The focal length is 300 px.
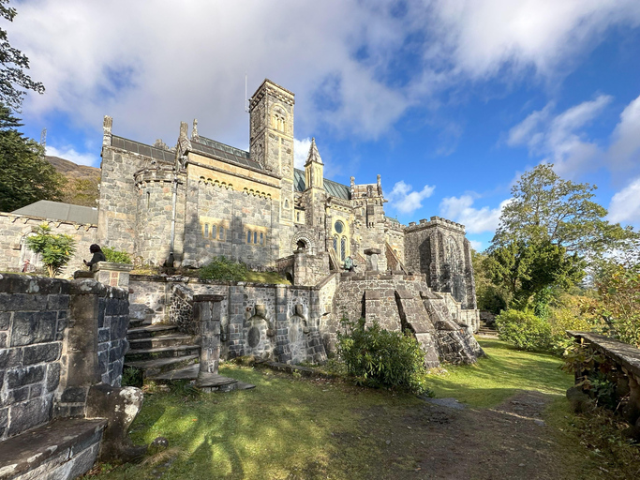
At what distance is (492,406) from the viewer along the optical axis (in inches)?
262

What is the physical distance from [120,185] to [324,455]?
20.4 metres

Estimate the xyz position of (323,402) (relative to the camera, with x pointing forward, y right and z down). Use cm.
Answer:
(574, 7, 313)

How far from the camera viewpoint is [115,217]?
18079mm

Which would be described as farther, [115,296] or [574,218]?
[574,218]

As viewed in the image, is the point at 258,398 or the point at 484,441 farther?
the point at 258,398

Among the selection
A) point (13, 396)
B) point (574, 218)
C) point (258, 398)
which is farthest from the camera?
point (574, 218)

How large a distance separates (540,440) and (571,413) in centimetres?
134

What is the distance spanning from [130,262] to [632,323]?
62.5 feet

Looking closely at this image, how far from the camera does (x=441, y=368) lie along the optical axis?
11.3m

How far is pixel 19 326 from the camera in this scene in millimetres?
2637

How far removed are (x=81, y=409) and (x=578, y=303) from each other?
41.2 feet

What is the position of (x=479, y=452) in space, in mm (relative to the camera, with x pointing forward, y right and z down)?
(4187, 2247, 2991)

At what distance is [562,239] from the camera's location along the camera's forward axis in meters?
23.6

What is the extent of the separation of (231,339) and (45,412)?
332 inches

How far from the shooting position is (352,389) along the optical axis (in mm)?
6745

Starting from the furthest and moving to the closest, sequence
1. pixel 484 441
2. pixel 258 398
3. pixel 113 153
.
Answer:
pixel 113 153 > pixel 258 398 > pixel 484 441

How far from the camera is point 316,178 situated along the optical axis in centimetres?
2927

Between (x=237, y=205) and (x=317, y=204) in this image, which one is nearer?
(x=237, y=205)

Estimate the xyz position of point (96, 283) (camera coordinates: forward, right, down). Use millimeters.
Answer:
(3474, -2616, 503)

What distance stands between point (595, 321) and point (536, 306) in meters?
18.5

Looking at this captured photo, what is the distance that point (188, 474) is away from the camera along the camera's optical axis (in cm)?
305

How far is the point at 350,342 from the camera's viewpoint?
7.30 m
